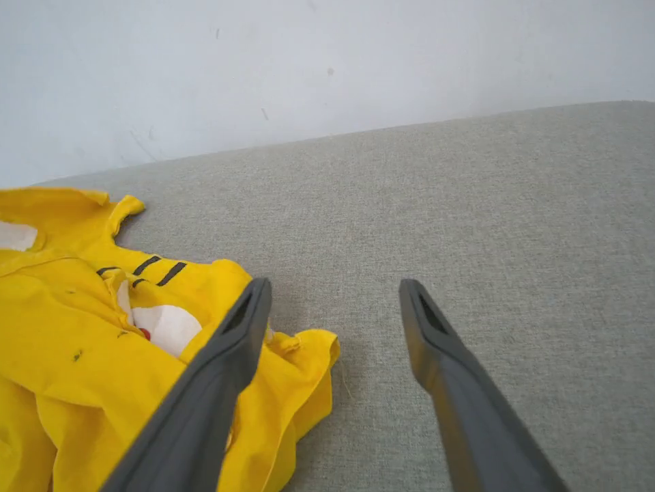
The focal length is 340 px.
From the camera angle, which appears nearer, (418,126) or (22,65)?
(418,126)

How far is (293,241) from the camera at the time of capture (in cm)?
28.2

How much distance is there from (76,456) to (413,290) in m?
0.205

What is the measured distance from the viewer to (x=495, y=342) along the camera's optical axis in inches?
7.61

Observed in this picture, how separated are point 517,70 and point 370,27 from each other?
220 millimetres

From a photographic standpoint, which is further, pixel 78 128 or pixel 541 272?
pixel 78 128

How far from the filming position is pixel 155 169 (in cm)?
47.5

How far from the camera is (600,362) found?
0.176m

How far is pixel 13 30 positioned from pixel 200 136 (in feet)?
1.058

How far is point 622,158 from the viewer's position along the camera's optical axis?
0.953ft

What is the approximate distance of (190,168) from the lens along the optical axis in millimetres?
448

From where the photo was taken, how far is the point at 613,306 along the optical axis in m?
0.194

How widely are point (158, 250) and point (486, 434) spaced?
31.2 cm

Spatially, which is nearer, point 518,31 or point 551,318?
point 551,318

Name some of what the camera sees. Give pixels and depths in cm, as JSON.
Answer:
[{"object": "garment", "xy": [71, 329], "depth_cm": 21.6}]

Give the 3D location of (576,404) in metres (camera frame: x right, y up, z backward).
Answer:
(0.127, -0.081, -0.166)

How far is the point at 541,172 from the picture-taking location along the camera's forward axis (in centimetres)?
29.2

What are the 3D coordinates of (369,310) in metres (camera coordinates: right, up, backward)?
(0.027, -0.043, -0.223)
